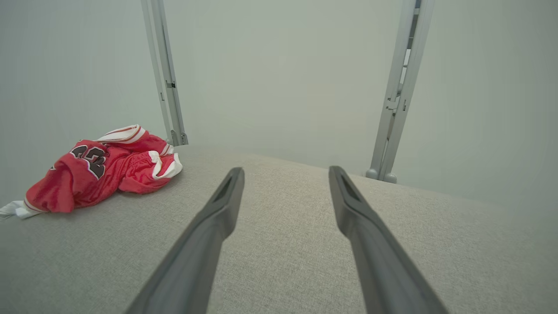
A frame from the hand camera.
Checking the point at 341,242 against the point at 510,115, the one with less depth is the point at 341,242.
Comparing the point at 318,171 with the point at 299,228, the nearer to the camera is the point at 299,228.
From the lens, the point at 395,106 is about 699 millimeters away.
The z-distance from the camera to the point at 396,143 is 734 millimeters.
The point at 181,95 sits 1103 millimeters from the camera.
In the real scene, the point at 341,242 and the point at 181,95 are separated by 1090 millimeters, point to point.
